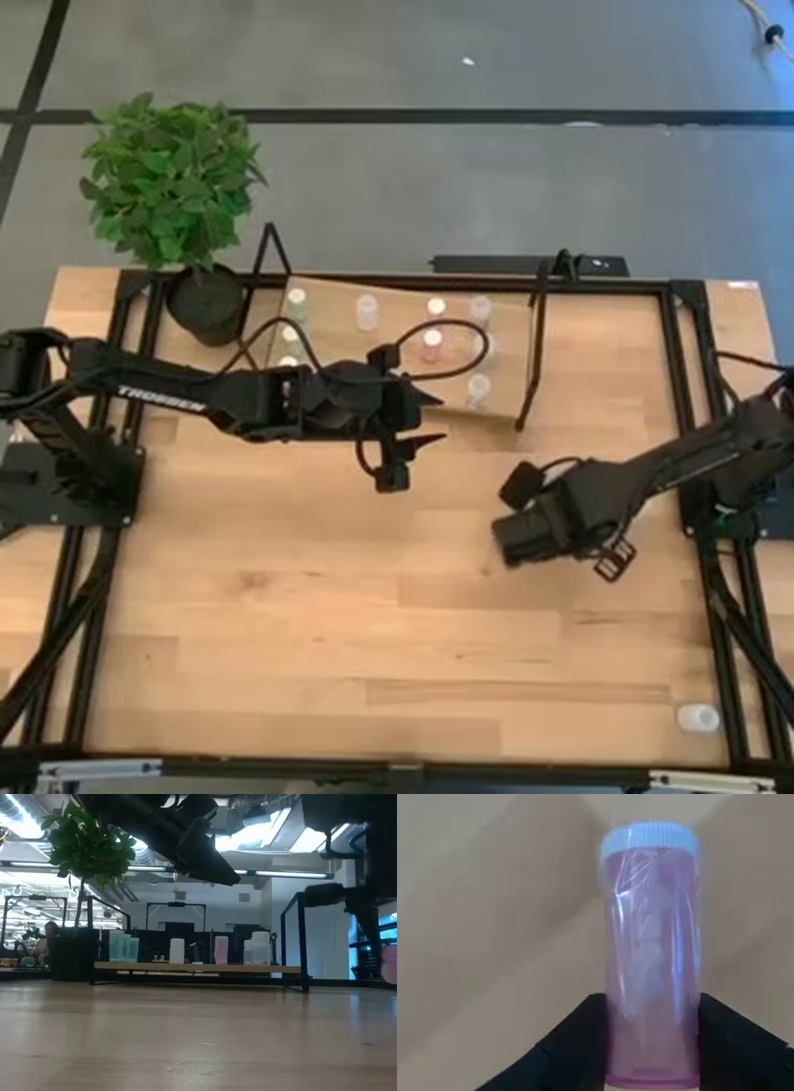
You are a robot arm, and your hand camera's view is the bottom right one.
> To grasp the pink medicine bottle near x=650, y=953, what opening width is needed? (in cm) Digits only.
2.3
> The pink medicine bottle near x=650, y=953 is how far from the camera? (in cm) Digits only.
9.4
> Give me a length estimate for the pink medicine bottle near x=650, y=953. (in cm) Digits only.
6.2
